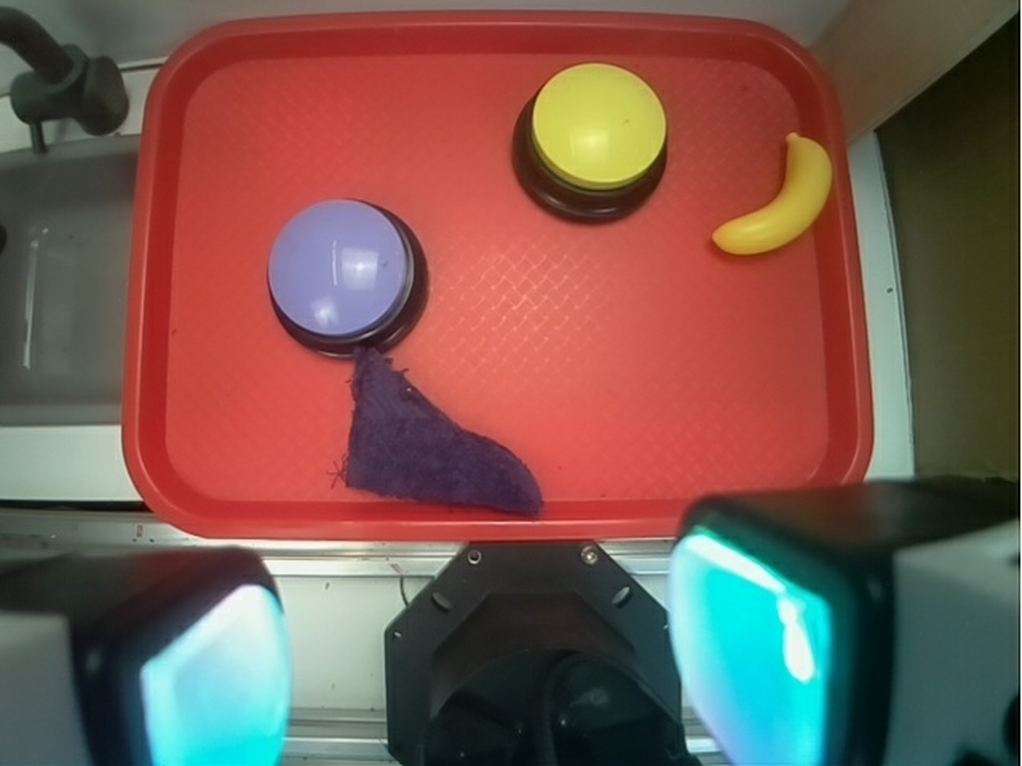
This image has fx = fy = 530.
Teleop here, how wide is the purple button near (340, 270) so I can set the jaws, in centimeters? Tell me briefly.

From the image, the width of the purple button near (340, 270) is estimated at 7.3 cm.

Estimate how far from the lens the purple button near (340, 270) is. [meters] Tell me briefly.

Along the camera's viewing axis, the purple button near (340, 270) is 0.255 m out.

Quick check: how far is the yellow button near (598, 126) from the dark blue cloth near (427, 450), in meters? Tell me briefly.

Straight-line distance, the yellow button near (598, 126) to the dark blue cloth near (427, 450): 0.186 m.

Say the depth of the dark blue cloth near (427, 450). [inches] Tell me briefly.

The estimated depth of the dark blue cloth near (427, 450) from the camera is 10.5 in.

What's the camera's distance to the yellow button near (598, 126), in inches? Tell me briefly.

The estimated depth of the yellow button near (598, 126) from the camera is 10.4 in.

